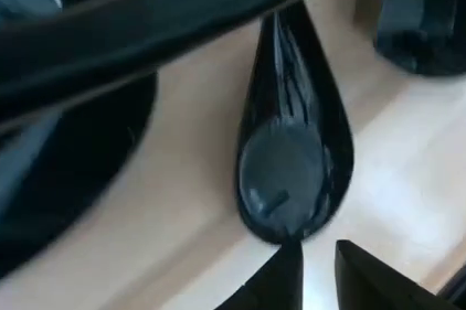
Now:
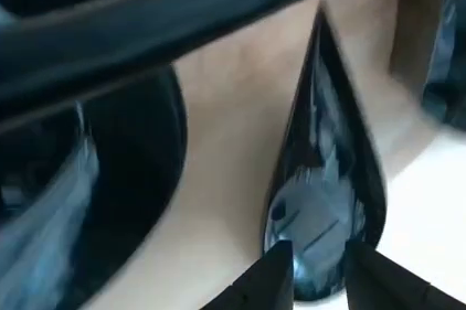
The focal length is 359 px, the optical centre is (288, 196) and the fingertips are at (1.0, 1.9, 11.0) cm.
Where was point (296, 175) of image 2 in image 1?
[266, 128]
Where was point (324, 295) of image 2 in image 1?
[297, 238]
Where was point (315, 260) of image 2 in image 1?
[288, 207]
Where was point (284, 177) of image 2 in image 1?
[253, 127]
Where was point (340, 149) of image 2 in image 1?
[307, 103]
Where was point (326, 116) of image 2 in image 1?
[292, 72]
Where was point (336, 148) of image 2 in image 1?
[303, 102]
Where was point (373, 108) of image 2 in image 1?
[338, 60]
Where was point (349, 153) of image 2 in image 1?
[316, 107]
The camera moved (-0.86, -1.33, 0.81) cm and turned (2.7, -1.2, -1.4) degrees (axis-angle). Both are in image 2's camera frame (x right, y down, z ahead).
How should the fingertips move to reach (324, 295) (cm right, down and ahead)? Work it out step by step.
In image 1: (297, 238)
Lens distortion: small
With the camera's turn undone = (297, 238) rotated by (-2.7, 1.2, 1.4) degrees = (303, 256)
Shift in y = 256 - 295 = -39 px
Pixels from centre = 256 - 196 = 60 px
Depth = (focal length × move down - pixels from centre × move ahead) / shift = (359 × (-1.33) - 60 × 0.81) / (-39) = (-477.47 - 48.6) / (-39) = -526.07 / (-39) = 13.5 cm
Right of the camera = (x - centre x) × depth / focal length = (324 - 288) × 13.5 / 359 = 1.4 cm
Down from the camera = (y - centre y) × depth / focal length = (295 - 196) × 13.5 / 359 = 3.7 cm
Offset = (right, down, depth) - fingertips = (1.4, 3.7, 13.5) - (1.0, 1.9, 11.0) = (0.4, 1.8, 2.5) cm
Would the fingertips close on that exact spot? no
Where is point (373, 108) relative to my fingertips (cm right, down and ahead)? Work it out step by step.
In image 1: (338, 60)
Lens distortion: small
With the camera's turn undone = (338, 60) rotated by (-2.7, 1.2, 1.4) degrees = (348, 80)
Shift in y = 80 - 108 = -28 px
Pixels from centre = 80 - 196 = -116 px
Depth = (focal length × move down - pixels from centre × move ahead) / shift = (359 × (-1.33) - (-116) × 0.81) / (-28) = (-477.47 - (-93.96)) / (-28) = -383.51 / (-28) = 13.7 cm
Right of the camera = (x - centre x) × depth / focal length = (373 - 288) × 13.7 / 359 = 3.2 cm
Down from the camera = (y - centre y) × depth / focal length = (108 - 196) × 13.7 / 359 = -3.4 cm
Offset = (right, down, depth) - fingertips = (3.2, -3.4, 13.7) - (1.0, 1.9, 11.0) = (2.2, -5.3, 2.7) cm
Would the fingertips close on that exact spot? no
